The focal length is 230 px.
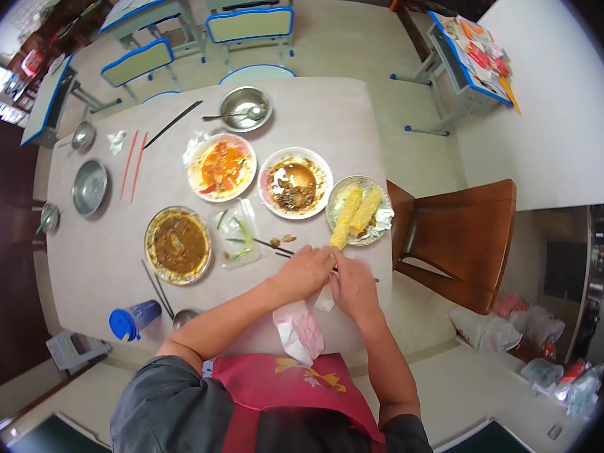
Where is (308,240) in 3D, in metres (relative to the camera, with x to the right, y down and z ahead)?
(0.017, 0.036, 0.622)

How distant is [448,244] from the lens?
739 millimetres

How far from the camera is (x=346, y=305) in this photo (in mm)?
406

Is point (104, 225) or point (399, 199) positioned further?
point (399, 199)

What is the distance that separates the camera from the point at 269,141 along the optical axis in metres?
0.614

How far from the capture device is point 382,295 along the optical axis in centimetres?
61.7

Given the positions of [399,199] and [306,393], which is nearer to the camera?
[306,393]

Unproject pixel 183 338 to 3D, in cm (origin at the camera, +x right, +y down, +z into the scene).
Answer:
(-20.6, 19.7, 33.7)

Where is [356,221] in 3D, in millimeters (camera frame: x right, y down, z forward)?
(128, -12, 538)

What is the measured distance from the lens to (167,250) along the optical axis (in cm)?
58.3

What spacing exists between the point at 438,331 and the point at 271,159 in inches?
67.87

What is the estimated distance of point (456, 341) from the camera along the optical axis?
1369mm

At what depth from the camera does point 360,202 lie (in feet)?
1.952

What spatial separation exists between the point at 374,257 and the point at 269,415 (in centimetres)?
49.8

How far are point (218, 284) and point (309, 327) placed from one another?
0.278m

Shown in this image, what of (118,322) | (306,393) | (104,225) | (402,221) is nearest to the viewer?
(306,393)

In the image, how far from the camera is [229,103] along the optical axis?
1.883ft

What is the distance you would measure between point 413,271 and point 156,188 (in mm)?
977

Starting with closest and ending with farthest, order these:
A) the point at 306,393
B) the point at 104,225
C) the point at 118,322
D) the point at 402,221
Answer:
the point at 306,393, the point at 118,322, the point at 104,225, the point at 402,221

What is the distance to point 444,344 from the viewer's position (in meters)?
1.434

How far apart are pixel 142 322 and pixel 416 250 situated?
0.987 metres

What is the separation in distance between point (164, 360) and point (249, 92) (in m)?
0.673

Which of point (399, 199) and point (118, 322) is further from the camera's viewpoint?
point (399, 199)
